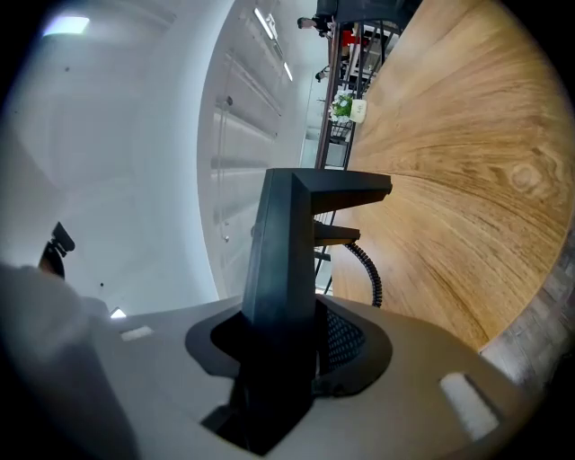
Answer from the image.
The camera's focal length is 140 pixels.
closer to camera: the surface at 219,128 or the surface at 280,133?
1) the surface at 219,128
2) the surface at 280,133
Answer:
1) the surface at 219,128
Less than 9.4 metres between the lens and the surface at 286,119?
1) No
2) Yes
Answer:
2) Yes
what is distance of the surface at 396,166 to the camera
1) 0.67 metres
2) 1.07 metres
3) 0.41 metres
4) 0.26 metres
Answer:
4) 0.26 metres
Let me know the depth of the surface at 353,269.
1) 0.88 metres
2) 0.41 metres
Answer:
2) 0.41 metres
